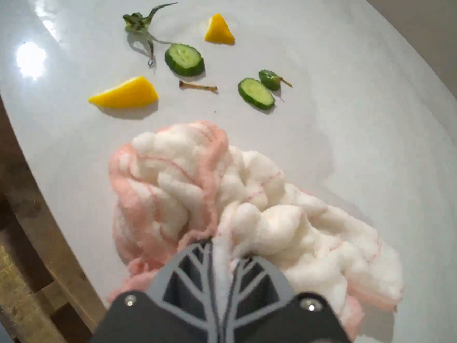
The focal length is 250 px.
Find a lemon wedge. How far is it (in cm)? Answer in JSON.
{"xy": [136, 92], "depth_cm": 13.8}
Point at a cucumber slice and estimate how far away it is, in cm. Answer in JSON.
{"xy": [185, 61], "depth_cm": 16.8}
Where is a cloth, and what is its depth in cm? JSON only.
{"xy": [185, 187], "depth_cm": 10.0}
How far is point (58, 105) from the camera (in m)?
0.122
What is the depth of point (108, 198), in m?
0.113
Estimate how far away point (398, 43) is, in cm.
51.5
